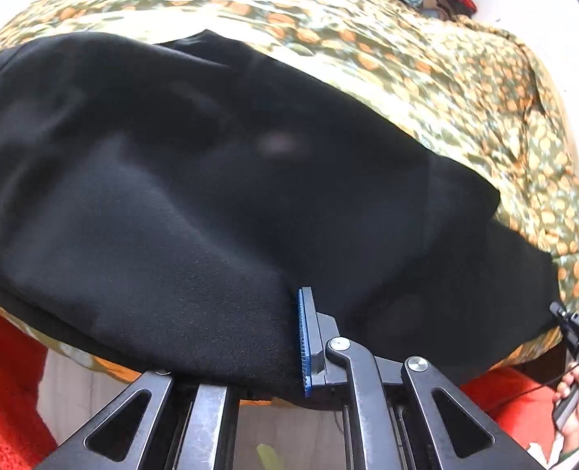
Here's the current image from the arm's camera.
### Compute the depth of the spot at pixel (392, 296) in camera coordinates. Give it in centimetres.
Approximately 15.4 cm.

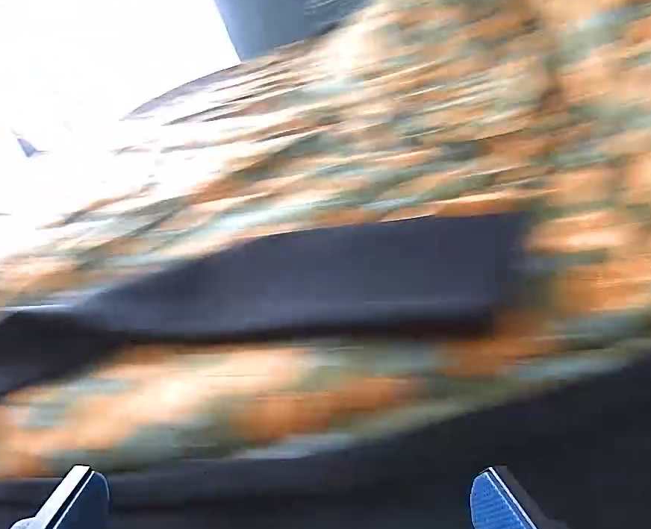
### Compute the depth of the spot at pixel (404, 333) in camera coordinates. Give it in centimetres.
Approximately 24.5 cm.

